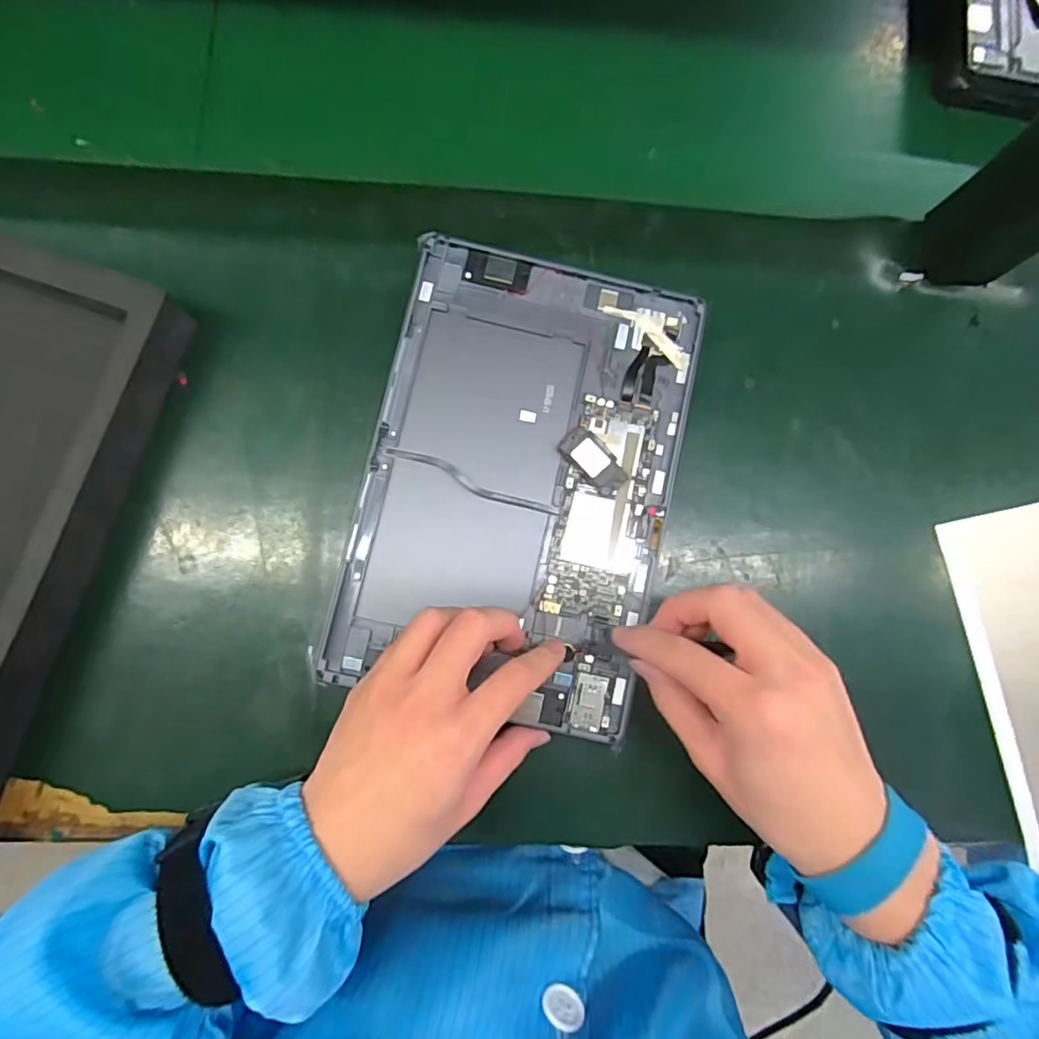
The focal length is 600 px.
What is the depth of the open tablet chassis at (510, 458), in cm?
33.4
